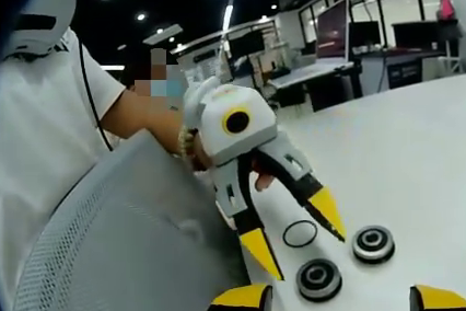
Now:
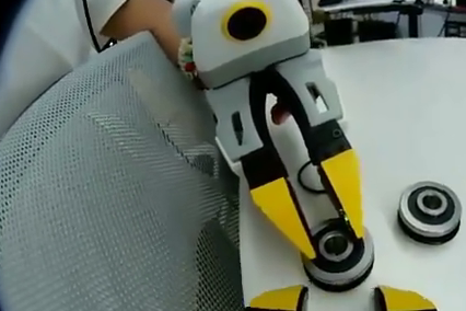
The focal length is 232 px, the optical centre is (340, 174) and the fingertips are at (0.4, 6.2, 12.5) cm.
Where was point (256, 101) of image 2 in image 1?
[242, 175]
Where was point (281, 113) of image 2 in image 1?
[266, 178]
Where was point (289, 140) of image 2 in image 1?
[266, 204]
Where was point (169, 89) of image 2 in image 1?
[168, 175]
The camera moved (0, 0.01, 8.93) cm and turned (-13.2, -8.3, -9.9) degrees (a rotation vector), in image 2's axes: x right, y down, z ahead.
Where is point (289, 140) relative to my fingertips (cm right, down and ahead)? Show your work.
Same point in image 1: (266, 204)
Lens distortion: too large to triangulate
Depth by eye ≈ 23.8 cm
Right of the camera ≈ -5.4 cm
Down from the camera ≈ -3.5 cm
Offset = (right, down, depth) - fingertips = (-5.4, -3.5, 23.8) - (0.4, 6.2, 12.5) = (-5.8, -9.7, 11.3) cm
Would closing now pinch that exact spot? no
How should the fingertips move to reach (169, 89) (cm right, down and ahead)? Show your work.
Same point in image 1: (168, 175)
Lens distortion: too large to triangulate
Depth by eye ≈ 18.4 cm
Right of the camera ≈ -18.2 cm
Down from the camera ≈ -9.0 cm
Offset = (right, down, depth) - fingertips = (-18.2, -9.0, 18.4) - (0.4, 6.2, 12.5) = (-18.6, -15.2, 5.9) cm
Would closing now pinch that exact spot? no
